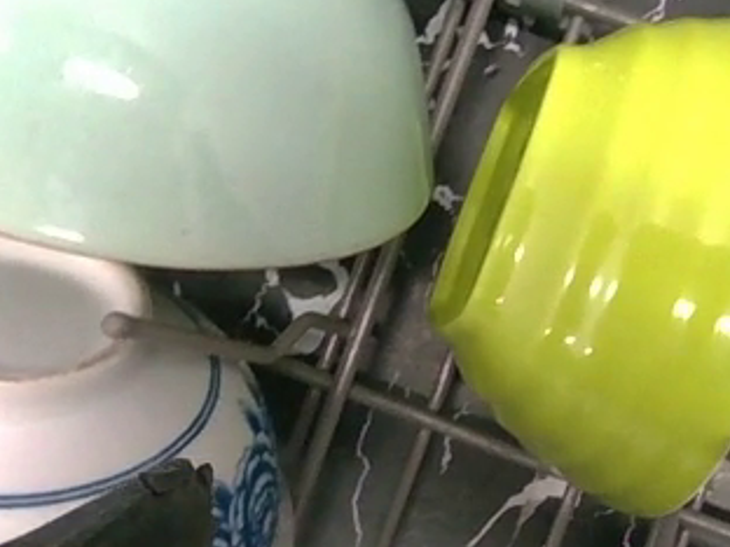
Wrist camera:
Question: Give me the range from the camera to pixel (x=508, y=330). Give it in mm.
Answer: 182 mm

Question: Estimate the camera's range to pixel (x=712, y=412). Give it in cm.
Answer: 16 cm

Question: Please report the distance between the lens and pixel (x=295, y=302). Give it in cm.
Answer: 28 cm

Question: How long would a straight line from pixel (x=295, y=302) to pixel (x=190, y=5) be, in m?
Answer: 0.12 m

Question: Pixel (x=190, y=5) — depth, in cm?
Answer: 17 cm

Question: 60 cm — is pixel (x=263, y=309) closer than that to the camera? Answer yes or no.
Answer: yes

